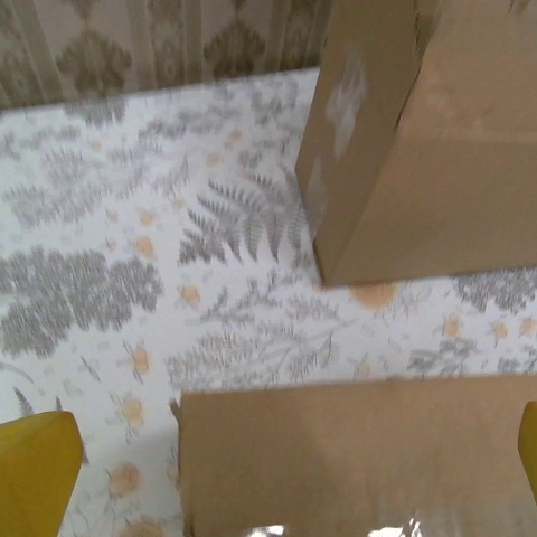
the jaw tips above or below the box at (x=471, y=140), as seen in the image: below
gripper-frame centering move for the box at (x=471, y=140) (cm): 9.8 right, 3.2 up
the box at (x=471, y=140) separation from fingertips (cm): 20.4
